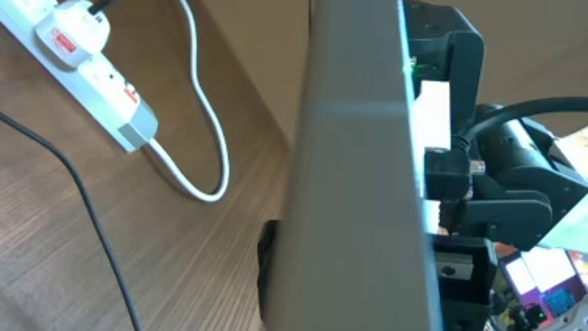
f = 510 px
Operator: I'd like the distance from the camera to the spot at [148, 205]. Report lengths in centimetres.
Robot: approximately 52 cm
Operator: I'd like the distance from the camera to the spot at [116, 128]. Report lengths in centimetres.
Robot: approximately 52 cm
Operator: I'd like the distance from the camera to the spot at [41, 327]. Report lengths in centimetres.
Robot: approximately 37 cm
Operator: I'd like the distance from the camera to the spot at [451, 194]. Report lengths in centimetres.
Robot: approximately 17 cm
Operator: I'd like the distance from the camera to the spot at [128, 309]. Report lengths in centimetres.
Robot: approximately 44 cm
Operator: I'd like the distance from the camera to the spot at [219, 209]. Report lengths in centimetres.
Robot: approximately 65 cm
